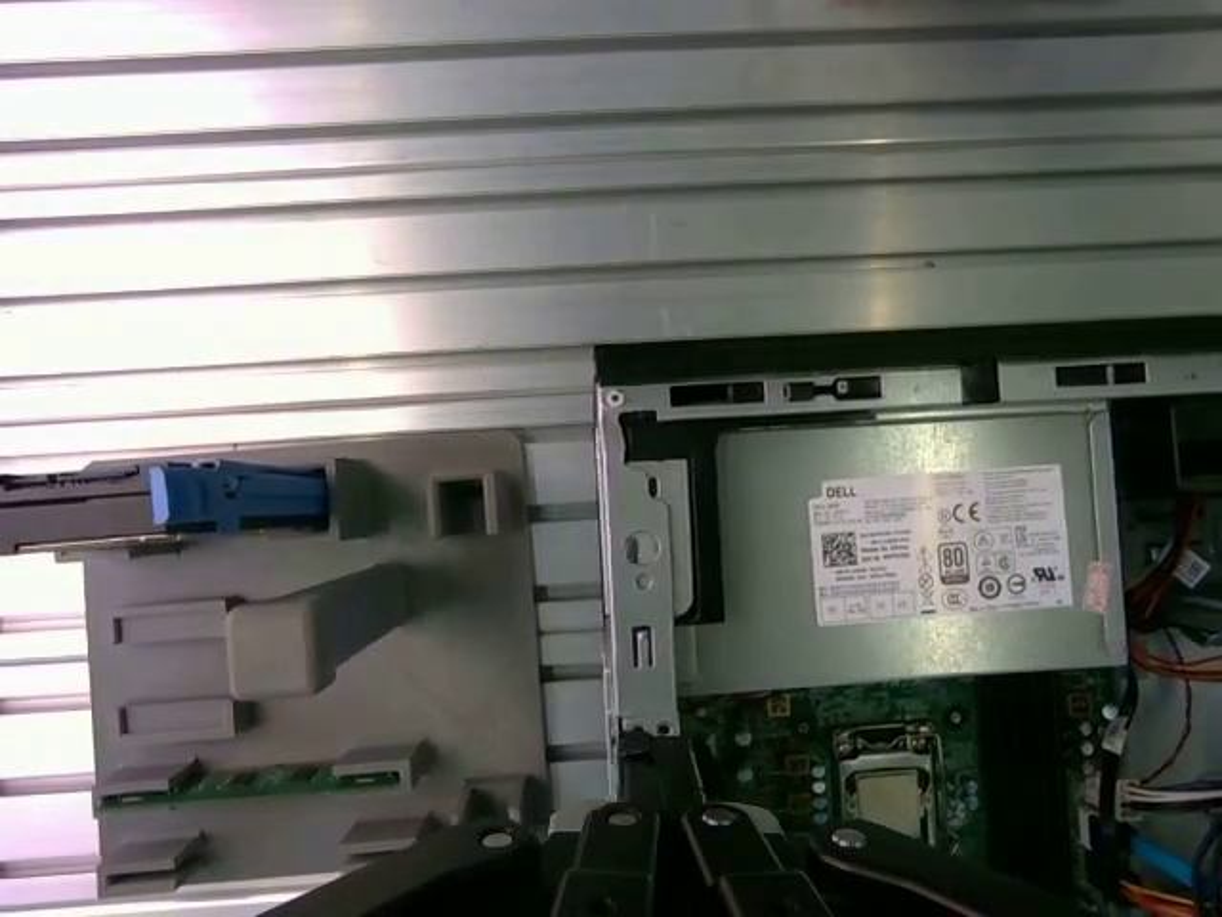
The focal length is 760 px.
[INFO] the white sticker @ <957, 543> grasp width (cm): 4.1
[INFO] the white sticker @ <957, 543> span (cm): 7.7
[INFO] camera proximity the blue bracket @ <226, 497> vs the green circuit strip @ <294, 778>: blue bracket
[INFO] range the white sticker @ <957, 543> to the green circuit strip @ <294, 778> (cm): 30.6
